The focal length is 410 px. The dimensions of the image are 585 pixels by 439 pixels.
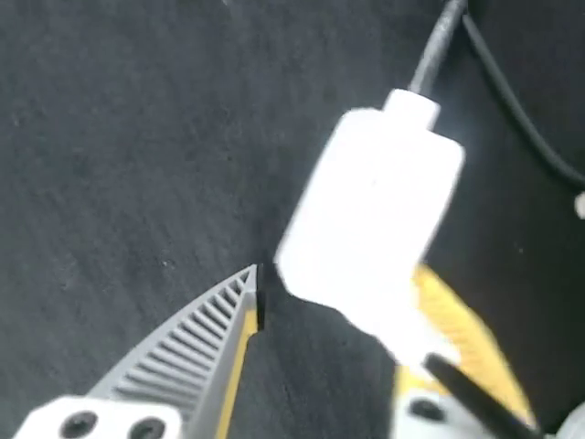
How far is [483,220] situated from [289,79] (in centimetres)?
6.8

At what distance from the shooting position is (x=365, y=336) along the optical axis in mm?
130

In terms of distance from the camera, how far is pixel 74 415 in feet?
0.232

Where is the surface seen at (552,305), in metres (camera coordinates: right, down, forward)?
(0.080, 0.027, 0.123)

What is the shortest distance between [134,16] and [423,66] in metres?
0.080

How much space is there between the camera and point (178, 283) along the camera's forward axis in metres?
0.131

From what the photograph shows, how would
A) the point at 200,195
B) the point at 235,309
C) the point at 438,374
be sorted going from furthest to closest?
the point at 200,195 → the point at 235,309 → the point at 438,374

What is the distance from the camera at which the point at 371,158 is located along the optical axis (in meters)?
0.100

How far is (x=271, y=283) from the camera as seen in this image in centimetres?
12.9

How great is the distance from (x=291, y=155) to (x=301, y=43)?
0.030 meters

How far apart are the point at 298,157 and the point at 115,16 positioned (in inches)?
2.51

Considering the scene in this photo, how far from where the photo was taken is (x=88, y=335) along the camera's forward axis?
0.451 feet

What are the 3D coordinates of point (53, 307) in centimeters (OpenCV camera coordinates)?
(-7.5, 3.0, 13.6)

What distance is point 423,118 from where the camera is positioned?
102 mm

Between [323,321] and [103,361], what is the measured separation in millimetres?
75

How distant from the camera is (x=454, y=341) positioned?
9.0 centimetres

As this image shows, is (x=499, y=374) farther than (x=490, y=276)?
No

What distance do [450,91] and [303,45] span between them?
4.2 centimetres

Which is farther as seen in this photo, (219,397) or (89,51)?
(89,51)

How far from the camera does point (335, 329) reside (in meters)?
0.130

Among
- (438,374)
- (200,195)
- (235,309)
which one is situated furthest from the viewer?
(200,195)

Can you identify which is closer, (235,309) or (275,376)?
(235,309)

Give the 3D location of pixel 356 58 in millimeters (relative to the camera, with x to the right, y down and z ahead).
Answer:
(20, -42, 113)
